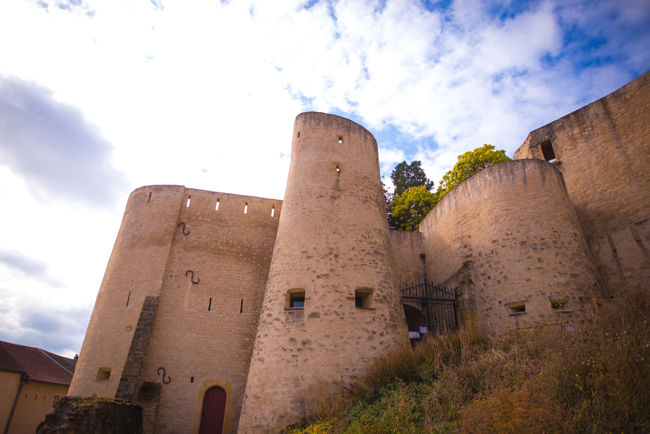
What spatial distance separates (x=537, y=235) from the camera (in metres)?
9.91

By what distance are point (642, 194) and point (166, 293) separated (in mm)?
14670

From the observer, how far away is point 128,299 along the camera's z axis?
11.4 meters

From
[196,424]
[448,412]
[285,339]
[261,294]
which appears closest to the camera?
[448,412]

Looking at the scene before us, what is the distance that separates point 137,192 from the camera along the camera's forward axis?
13633 mm

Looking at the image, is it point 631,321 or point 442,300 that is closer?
point 631,321

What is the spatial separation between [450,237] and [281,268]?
6329 mm

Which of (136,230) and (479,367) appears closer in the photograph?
(479,367)

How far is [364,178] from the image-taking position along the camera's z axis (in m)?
11.5

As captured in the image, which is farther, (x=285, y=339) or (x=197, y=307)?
(x=197, y=307)

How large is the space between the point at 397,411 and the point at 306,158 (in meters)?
7.90

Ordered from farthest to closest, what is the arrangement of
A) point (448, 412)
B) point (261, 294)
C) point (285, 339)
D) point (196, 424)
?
1. point (261, 294)
2. point (196, 424)
3. point (285, 339)
4. point (448, 412)

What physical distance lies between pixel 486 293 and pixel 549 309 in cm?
164

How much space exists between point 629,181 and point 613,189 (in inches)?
18.1

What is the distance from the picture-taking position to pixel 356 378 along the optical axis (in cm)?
817

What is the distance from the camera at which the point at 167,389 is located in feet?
34.3

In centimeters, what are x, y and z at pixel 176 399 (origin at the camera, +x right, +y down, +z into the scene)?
(-423, 518, 1043)

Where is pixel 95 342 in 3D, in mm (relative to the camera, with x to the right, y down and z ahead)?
(-6826, 3721, 10922)

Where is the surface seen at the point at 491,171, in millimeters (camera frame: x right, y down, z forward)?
(5255, -1444, 11539)

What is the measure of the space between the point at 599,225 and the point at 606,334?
7.80m

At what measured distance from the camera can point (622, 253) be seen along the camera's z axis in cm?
1058

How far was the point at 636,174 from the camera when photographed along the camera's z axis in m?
11.1

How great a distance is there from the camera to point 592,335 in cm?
593
